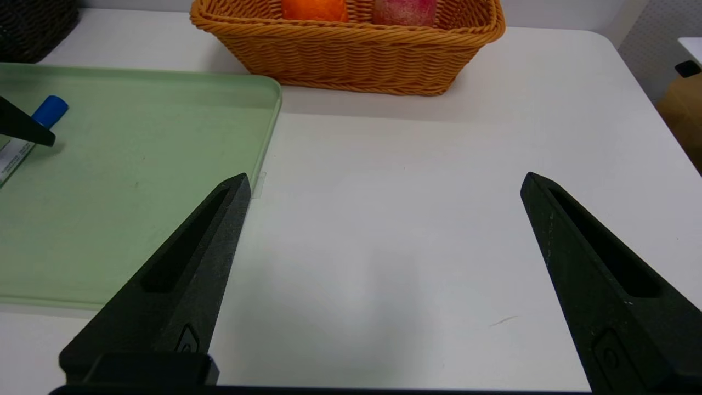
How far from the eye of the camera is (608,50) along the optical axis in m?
0.466

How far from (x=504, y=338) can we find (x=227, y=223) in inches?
8.07

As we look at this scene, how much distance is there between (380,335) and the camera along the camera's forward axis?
9.25 inches

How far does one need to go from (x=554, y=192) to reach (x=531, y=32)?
478mm

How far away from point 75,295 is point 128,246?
0.046m

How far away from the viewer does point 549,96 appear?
405 millimetres

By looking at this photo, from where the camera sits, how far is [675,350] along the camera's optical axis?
2.60 inches

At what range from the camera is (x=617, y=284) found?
0.264 feet

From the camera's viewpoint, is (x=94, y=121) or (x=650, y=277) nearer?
(x=650, y=277)

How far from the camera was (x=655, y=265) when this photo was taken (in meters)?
0.272

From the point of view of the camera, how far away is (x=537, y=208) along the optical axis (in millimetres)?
120

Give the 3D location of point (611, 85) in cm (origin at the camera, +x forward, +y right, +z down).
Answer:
(41.9, 30.5, -13.9)

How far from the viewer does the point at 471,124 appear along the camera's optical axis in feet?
1.220

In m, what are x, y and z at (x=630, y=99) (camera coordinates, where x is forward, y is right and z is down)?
(0.403, 0.315, -0.118)

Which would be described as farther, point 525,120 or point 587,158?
point 525,120

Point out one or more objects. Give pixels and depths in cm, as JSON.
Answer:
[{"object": "dark woven basket", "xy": [33, 22], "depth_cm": 41.7}]

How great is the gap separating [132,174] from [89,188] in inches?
1.40

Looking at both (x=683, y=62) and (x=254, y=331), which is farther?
(x=683, y=62)
